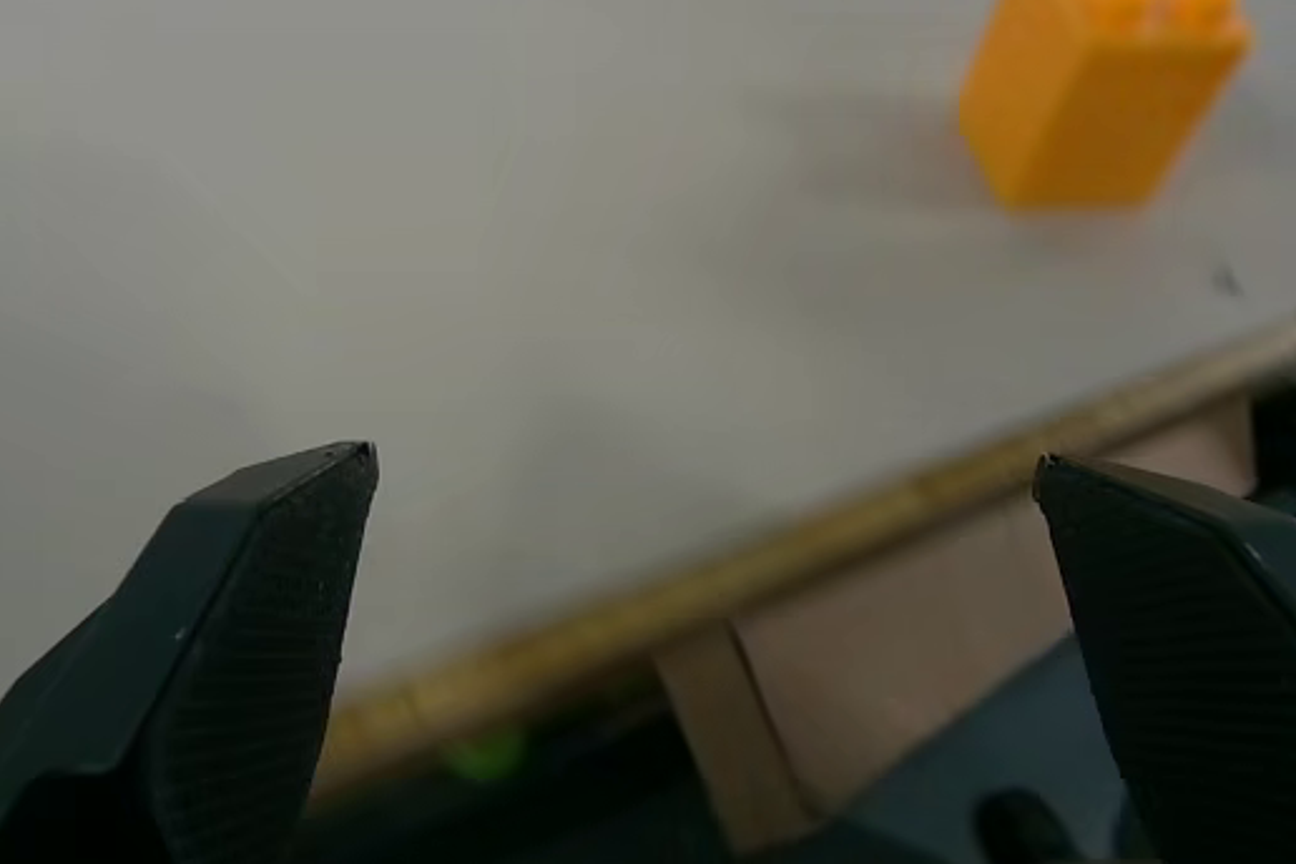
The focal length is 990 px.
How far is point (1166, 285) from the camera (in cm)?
16.7
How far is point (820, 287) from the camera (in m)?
0.161
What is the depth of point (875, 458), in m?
0.143
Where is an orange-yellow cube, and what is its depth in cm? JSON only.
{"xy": [1116, 41], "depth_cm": 15.3}
